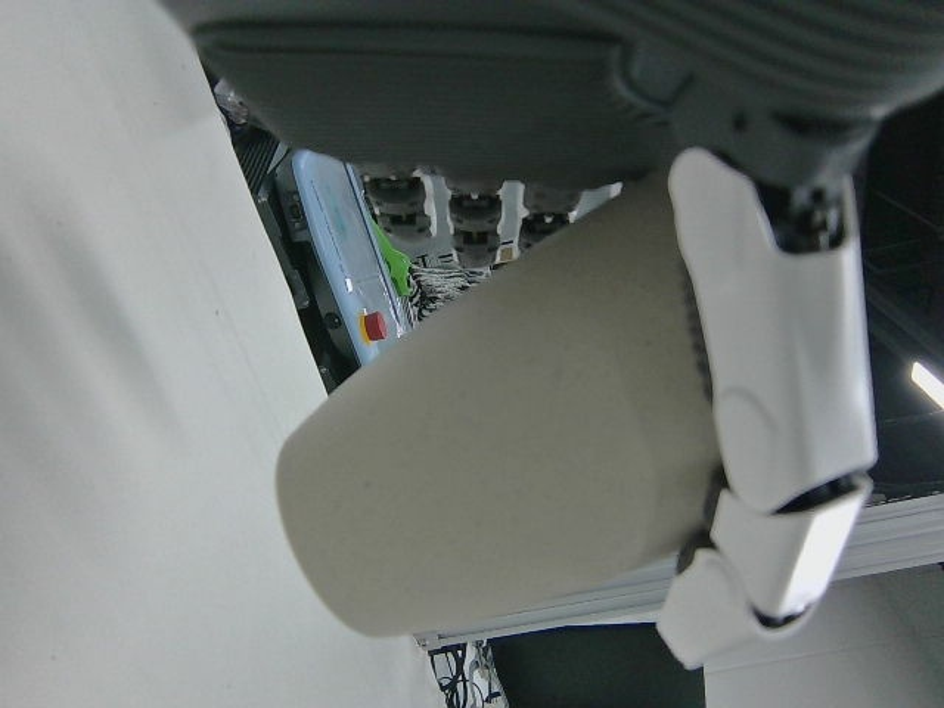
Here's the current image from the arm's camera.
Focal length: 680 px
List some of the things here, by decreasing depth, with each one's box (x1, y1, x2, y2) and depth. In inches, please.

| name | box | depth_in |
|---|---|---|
| light blue machine | [276, 150, 412, 366] | 26.6 |
| red emergency stop button | [360, 311, 388, 342] | 26.3 |

